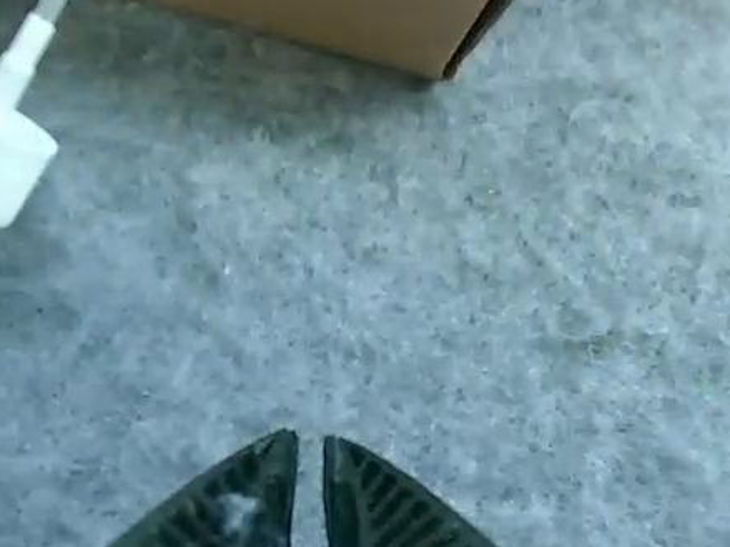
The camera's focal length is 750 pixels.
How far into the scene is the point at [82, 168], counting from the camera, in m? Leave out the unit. 0.145
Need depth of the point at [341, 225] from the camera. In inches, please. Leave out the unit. 6.1
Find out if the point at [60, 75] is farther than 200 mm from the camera no
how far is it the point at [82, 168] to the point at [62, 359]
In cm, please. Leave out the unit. 3.7
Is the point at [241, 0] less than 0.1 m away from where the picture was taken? no
